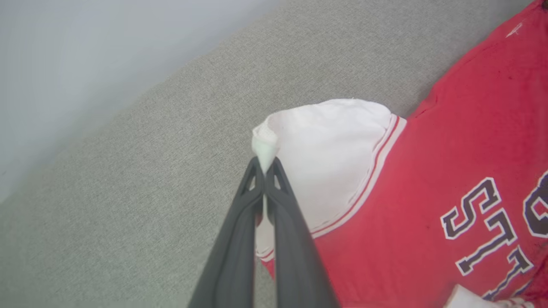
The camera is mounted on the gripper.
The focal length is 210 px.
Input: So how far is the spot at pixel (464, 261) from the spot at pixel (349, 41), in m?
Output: 0.263 m
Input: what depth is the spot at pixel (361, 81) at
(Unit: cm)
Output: 24.0 cm
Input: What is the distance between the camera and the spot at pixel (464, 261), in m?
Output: 0.178 m
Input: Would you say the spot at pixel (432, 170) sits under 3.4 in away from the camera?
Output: nope
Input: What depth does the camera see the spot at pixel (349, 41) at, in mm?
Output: 262 mm
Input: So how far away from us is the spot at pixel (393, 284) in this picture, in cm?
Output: 17.7 cm
